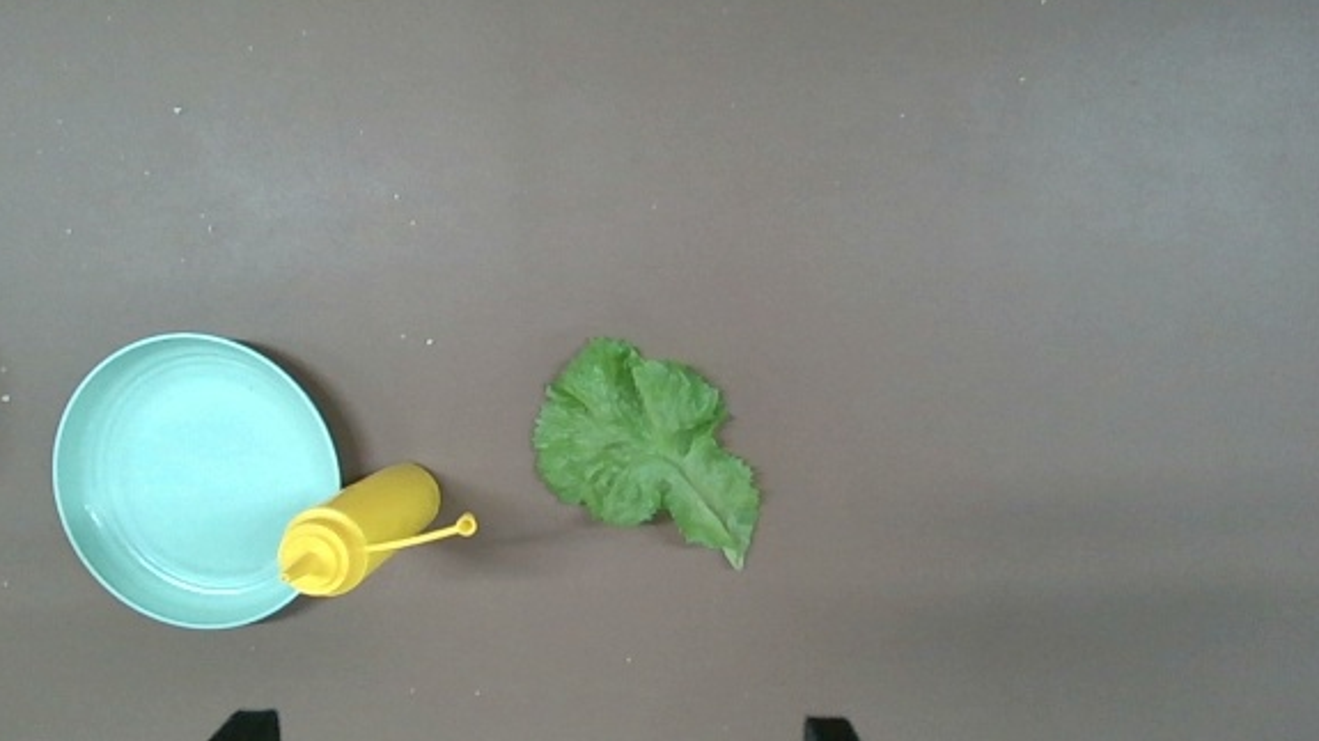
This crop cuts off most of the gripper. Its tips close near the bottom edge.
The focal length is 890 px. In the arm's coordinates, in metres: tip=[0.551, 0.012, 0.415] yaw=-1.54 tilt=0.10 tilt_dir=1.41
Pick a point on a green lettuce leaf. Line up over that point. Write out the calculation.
Green lettuce leaf: pixel (627, 446)
Spot straight below the gripper: (646, 446)
Error right in the image ≈ -0.012 m
Error up in the image ≈ -0.001 m
Image right, in the arm's axes = (cos(yaw), sin(yaw)) = (cos(-1.54), sin(-1.54)) = (0.031, -1.000)
Image up, in the arm's axes = (-sin(yaw), cos(yaw)) = (1.000, 0.031)
Move = error right · image right + error up · image up = -0.012 · (0.031, -1.000) + (-0.001) · (1.000, 0.031) = (-0.001, 0.012) m
Target = tip + move = (0.551, 0.012) + (-0.001, 0.012) = (0.550, 0.024) m
Length of the move = √((-0.001)² + 0.012²) = 0.012 m
Lined up to begin with (within 0.02 m)? 0.012 < 0.02, so yes
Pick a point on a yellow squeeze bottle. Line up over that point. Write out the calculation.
Yellow squeeze bottle: pixel (336, 542)
Spot straight below the gripper: (646, 446)
Error right in the image ≈ -0.149 m
Error up in the image ≈ -0.030 m
Image right, in the arm's axes = (cos(yaw), sin(yaw)) = (cos(-1.54), sin(-1.54)) = (0.031, -1.000)
Image up, in the arm's axes = (-sin(yaw), cos(yaw)) = (1.000, 0.031)
Move = error right · image right + error up · image up = -0.149 · (0.031, -1.000) + (-0.030) · (1.000, 0.031) = (-0.035, 0.148) m
Target = tip + move = (0.551, 0.012) + (-0.035, 0.148) = (0.516, 0.160) m
Length of the move = √((-0.035)² + 0.148²) = 0.152 m
Lined up to begin with (within 0.02 m)? 0.152 ≥ 0.02, so no
